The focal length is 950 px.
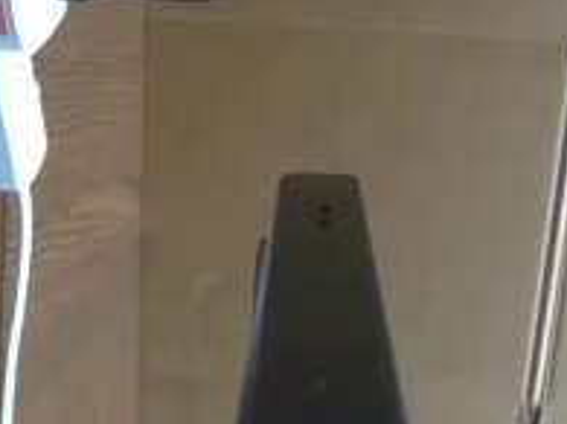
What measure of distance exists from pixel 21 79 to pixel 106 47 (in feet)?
0.914

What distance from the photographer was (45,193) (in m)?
0.699

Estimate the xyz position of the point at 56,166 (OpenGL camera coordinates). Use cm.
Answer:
(-17.3, 3.3, -72.8)

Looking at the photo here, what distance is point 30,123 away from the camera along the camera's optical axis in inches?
23.27

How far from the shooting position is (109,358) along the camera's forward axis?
90.0 centimetres

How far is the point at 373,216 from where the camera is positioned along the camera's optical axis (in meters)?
0.994

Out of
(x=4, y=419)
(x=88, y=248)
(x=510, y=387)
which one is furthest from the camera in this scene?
(x=510, y=387)

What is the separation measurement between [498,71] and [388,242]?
202 millimetres

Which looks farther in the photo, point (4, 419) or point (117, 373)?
point (117, 373)

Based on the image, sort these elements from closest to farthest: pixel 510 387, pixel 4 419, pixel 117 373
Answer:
pixel 4 419
pixel 117 373
pixel 510 387

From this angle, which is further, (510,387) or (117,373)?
(510,387)

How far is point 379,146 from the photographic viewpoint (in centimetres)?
98.4

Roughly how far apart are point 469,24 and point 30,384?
1.823ft

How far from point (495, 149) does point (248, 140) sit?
25.1 centimetres

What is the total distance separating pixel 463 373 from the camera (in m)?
1.010

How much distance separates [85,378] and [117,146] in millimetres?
223

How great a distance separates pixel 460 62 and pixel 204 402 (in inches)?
17.74

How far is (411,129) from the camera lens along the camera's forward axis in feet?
3.212

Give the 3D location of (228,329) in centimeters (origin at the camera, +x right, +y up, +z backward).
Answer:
(-6.0, -12.9, -102.3)

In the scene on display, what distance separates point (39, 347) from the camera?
0.703 meters

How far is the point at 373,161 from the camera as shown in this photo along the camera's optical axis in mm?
986

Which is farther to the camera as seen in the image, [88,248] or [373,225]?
[373,225]

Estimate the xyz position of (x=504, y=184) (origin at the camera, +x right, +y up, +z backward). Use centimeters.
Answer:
(22.5, 2.6, -97.9)
